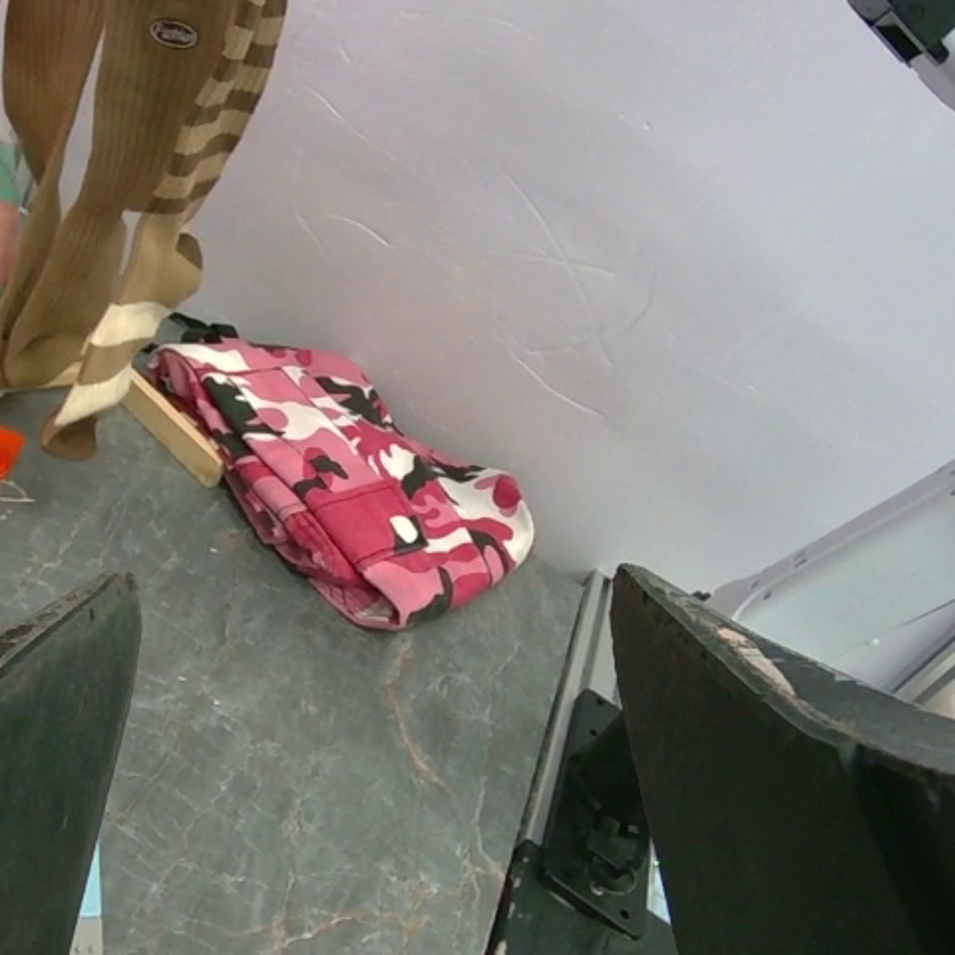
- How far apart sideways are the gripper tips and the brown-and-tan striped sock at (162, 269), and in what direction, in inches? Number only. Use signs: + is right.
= -4.5
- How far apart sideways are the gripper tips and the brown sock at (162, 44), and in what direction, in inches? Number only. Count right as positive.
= -3.8
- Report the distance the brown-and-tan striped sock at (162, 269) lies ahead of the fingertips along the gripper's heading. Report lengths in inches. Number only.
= 11.9
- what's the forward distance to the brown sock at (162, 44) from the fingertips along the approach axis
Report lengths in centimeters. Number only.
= 31.5
